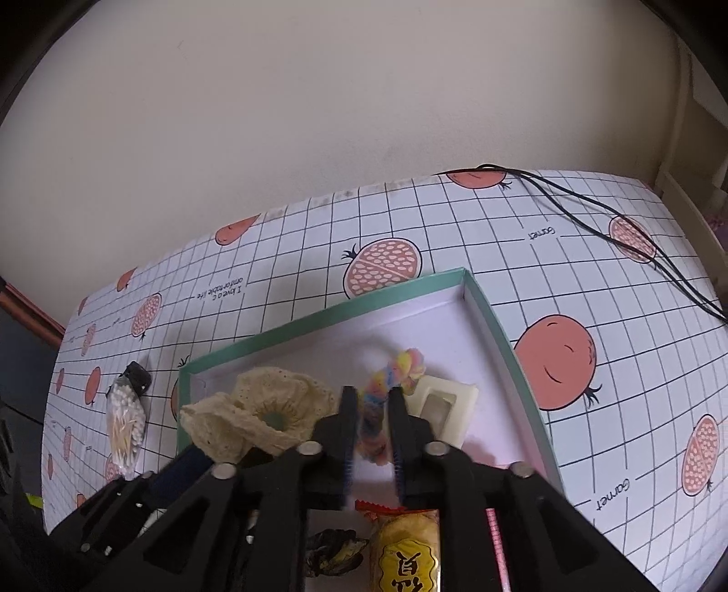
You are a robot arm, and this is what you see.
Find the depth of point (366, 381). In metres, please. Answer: approximately 0.179 m
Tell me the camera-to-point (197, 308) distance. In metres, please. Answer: approximately 0.265 m
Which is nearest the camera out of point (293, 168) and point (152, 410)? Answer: point (152, 410)
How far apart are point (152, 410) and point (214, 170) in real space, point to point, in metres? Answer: approximately 0.318 m
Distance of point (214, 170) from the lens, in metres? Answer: approximately 0.307 m
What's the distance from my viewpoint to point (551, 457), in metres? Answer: approximately 0.107 m
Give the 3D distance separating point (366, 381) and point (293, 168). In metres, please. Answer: approximately 0.295 m
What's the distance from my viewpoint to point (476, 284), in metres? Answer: approximately 0.159 m
